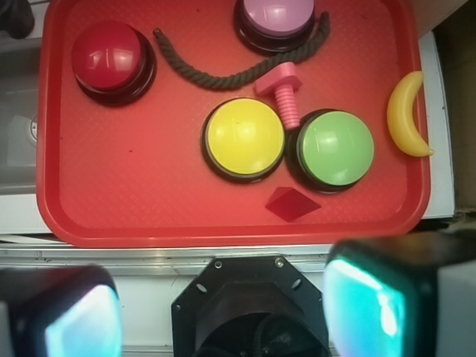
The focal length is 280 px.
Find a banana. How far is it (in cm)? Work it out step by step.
Position in the image: (407, 114)
Edge pixels: (402, 78), (412, 156)
Span in pixels = √((412 - 402)² + (156 - 78)²) = 79 px
Actual span ≈ 8.2 cm
Distance from the camera = focal length · actual span / span in pixels = 280 · 8.2 / 79 = 29.1 cm
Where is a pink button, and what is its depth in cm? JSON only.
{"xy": [276, 8], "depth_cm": 26.0}
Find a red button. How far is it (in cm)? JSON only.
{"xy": [108, 57], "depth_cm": 25.8}
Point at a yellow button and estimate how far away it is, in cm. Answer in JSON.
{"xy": [244, 136], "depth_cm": 25.5}
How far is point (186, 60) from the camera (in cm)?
29.1
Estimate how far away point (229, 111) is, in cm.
25.7
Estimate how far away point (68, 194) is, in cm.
28.3
